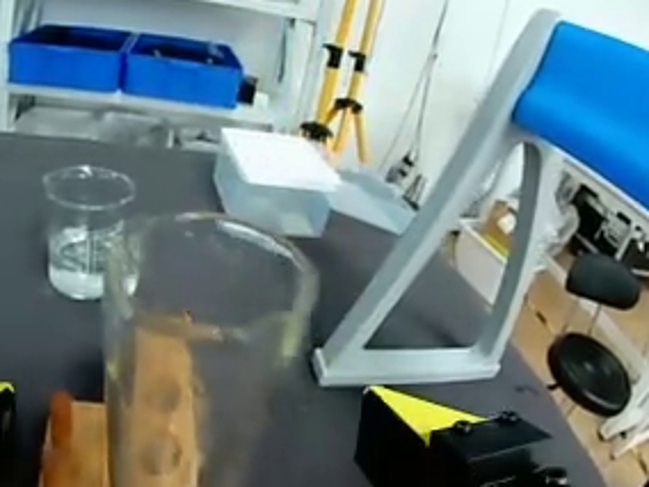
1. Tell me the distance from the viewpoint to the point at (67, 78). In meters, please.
The camera is separated from the point at (67, 78) by 1.418 meters.
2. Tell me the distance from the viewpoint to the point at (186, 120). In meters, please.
The camera is separated from the point at (186, 120) by 2.092 meters.
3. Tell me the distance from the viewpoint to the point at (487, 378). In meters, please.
The camera is separated from the point at (487, 378) by 0.384 meters.
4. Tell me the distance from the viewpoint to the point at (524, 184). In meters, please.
The camera is separated from the point at (524, 184) by 0.308 meters.
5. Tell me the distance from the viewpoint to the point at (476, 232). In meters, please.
The camera is separated from the point at (476, 232) by 2.210 meters.
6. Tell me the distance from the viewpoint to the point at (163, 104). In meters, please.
The camera is separated from the point at (163, 104) by 1.577 meters.
